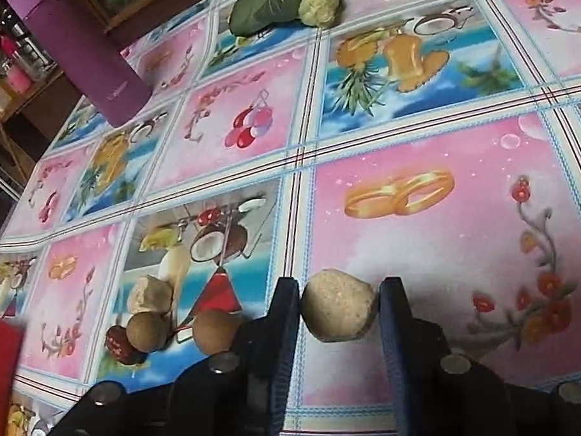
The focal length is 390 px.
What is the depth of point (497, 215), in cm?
15.7
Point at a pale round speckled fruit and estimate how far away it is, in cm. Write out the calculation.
Position in the image: (338, 304)
Endpoints: (325, 342), (349, 274)
Size in the image = sqrt((349 - 325)^2 + (342 - 274)^2) = 72 px
Actual size: about 2.3 cm
Depth = focal length * actual size / size in the image = 390 * 2.3 / 72 = 12.5 cm
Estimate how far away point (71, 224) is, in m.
0.310
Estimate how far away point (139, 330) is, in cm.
17.3
